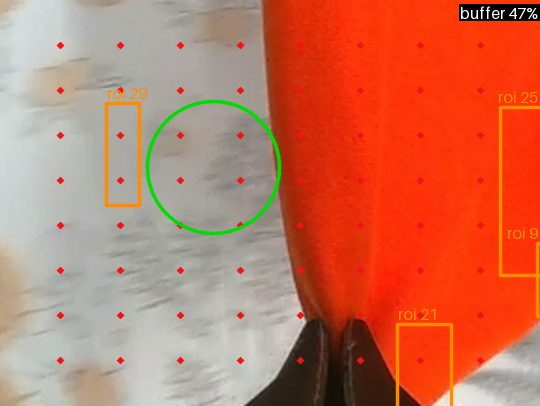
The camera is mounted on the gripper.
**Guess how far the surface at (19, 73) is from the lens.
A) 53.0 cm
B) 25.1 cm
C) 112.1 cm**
B)

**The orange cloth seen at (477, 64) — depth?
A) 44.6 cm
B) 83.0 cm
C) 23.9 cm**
C)

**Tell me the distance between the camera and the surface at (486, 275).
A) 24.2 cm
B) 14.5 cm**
A)

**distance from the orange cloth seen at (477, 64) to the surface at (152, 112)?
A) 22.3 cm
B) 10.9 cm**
B)

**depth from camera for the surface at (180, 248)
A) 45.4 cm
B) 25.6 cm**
B)

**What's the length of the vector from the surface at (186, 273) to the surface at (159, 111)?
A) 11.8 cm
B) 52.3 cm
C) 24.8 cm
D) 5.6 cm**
D)

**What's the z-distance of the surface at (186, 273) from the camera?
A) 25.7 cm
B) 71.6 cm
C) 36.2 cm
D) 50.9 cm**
A)

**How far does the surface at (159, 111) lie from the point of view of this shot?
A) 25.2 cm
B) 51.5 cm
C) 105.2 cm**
A)

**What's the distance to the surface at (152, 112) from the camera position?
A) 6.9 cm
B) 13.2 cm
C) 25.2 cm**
C)

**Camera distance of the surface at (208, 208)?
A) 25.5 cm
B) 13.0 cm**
A)

